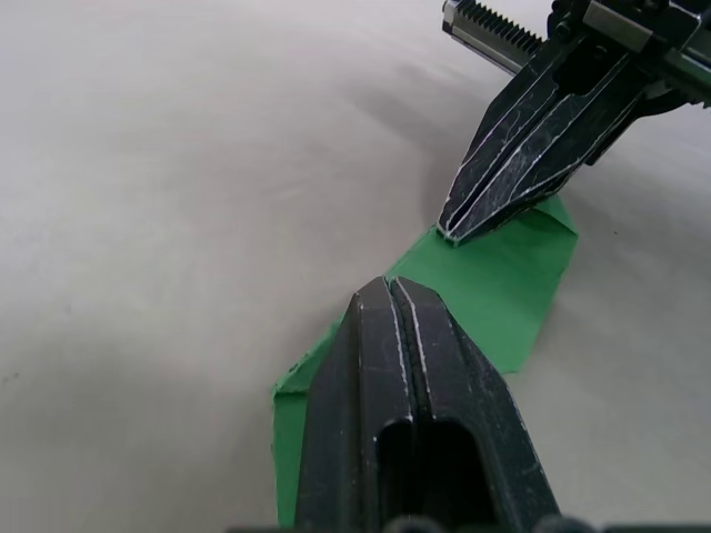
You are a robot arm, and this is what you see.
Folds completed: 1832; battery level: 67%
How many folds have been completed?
1832 folds have been completed.

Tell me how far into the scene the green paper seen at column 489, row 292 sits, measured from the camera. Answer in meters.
0.116 m

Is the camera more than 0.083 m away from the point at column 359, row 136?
yes

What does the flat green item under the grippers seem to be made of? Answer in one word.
Paper

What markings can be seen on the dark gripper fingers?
The dark fingers have pale, worn edges and thin light scratches.

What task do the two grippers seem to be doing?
Folding a sheet of paper

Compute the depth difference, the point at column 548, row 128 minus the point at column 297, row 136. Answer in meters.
-0.028 m

